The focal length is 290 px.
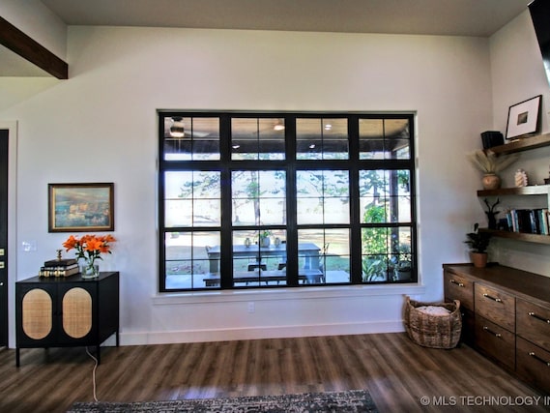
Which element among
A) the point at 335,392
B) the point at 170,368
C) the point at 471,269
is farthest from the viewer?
the point at 471,269

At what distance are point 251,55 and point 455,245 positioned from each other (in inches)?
131

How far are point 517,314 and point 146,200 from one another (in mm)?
3773

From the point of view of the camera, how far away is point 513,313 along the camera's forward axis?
241 centimetres

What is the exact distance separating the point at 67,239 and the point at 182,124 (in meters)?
1.79

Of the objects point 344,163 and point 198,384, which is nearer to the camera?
point 198,384

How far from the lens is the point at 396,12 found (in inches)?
118

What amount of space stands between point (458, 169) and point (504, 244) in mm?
1025

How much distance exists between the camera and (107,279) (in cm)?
300

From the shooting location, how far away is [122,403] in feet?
7.29

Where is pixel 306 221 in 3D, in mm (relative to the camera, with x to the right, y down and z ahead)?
(393, 176, 3471)

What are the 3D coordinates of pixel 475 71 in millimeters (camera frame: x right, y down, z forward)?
(2489, -1681, 3463)

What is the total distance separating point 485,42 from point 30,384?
5988mm

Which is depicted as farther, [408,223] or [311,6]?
[408,223]

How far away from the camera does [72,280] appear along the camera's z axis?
2843 millimetres

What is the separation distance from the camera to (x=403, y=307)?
337 centimetres

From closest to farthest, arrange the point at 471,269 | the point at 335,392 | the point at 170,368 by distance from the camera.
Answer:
the point at 335,392, the point at 170,368, the point at 471,269

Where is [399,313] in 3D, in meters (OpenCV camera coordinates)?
(1.49, 1.28, 3.36)

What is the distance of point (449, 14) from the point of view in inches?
120

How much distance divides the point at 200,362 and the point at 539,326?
9.60ft

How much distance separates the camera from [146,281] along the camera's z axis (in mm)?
3272

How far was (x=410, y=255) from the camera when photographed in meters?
3.52
